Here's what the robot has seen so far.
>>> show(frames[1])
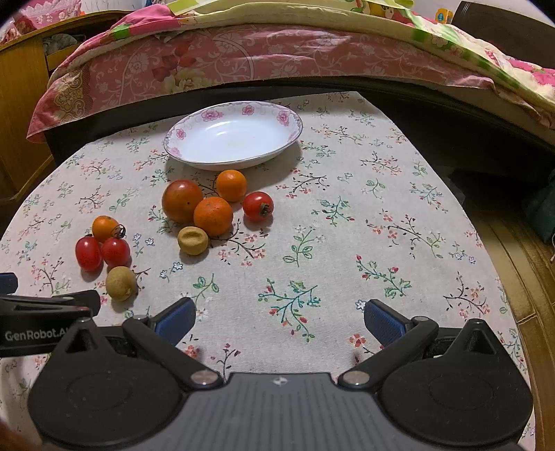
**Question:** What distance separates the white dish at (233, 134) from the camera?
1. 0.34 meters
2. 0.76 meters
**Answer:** 1

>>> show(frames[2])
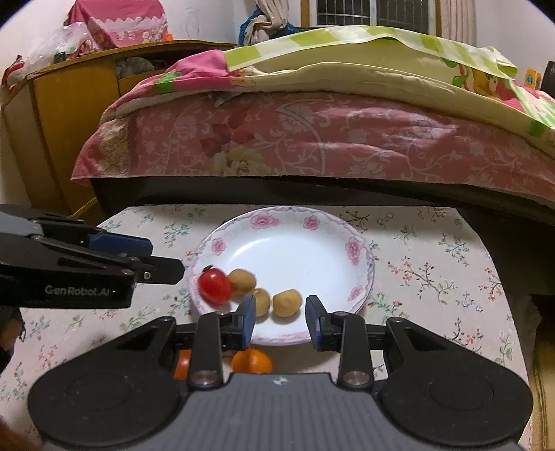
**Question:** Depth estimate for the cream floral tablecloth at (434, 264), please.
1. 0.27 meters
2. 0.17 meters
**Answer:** 1

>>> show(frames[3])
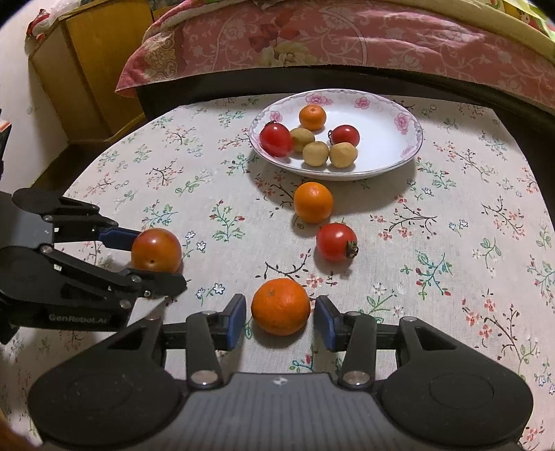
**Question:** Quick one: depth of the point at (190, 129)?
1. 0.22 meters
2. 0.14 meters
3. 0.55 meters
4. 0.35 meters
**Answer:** 4

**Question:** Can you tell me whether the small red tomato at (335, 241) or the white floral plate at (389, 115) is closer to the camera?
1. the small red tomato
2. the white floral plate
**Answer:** 1

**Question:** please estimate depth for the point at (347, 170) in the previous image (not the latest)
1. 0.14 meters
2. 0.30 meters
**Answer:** 2

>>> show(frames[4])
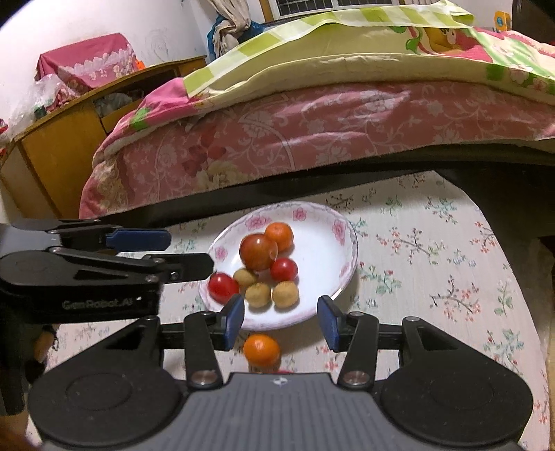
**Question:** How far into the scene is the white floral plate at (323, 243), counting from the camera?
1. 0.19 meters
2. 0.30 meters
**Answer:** 2

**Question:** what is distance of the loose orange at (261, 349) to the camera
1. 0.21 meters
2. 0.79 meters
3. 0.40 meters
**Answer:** 1

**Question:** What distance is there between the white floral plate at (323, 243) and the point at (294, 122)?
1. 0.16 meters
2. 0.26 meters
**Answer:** 1

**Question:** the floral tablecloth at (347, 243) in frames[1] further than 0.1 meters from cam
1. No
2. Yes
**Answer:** 2

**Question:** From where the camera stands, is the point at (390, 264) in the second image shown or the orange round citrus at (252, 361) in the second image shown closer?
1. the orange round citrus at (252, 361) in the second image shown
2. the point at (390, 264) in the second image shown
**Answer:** 1

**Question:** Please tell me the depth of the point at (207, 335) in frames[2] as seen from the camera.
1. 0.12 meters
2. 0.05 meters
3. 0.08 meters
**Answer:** 3

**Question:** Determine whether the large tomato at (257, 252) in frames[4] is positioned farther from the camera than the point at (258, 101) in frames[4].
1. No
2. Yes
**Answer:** 1

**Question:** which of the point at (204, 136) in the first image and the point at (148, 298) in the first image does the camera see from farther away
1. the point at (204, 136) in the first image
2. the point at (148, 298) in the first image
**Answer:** 1

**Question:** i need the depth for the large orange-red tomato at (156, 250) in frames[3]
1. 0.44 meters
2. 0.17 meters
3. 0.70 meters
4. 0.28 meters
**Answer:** 2

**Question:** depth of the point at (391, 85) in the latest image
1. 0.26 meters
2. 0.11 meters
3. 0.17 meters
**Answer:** 1

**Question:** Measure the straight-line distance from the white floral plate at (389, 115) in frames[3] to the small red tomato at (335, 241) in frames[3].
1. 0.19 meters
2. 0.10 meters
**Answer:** 1

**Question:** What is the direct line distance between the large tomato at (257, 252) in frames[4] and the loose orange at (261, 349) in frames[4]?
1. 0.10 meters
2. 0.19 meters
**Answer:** 1

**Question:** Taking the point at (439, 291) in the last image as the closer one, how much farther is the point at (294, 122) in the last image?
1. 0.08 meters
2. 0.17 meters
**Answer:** 1

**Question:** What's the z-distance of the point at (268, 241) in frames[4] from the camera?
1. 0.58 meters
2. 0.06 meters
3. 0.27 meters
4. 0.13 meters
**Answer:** 3

